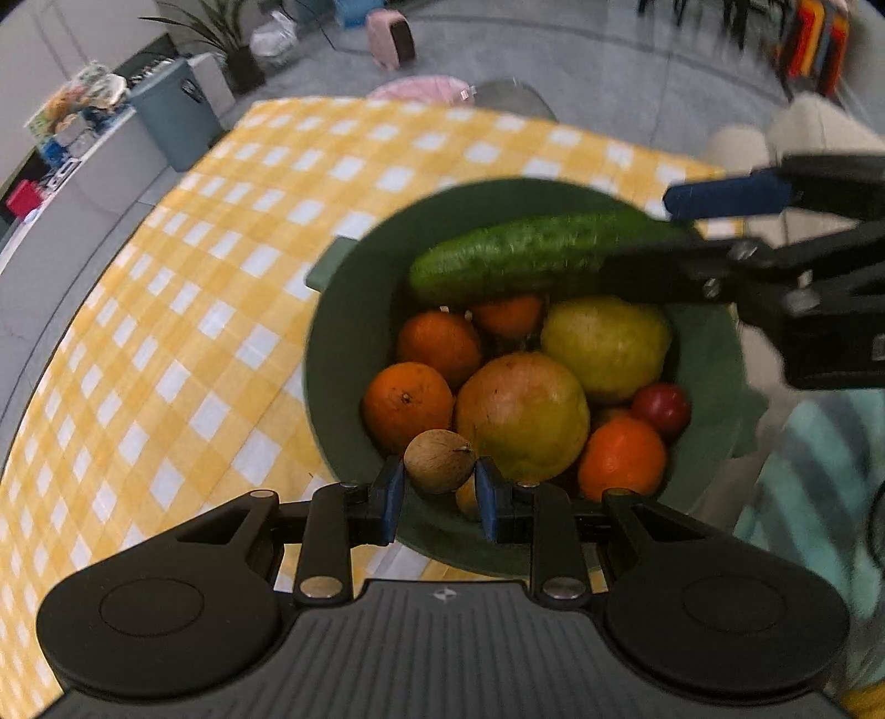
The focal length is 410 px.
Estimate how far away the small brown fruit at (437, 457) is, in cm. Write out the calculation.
True span: about 2.4 cm
Opposite edges: (423, 432), (455, 489)
Apparent span = sqrt((455 - 423)^2 + (489 - 432)^2) = 65 px
Distance from the camera = focal length * true span / apparent span = 410 * 2.4 / 65 = 15.1 cm
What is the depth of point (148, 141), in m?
1.10
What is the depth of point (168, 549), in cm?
5.9
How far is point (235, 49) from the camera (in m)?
1.25
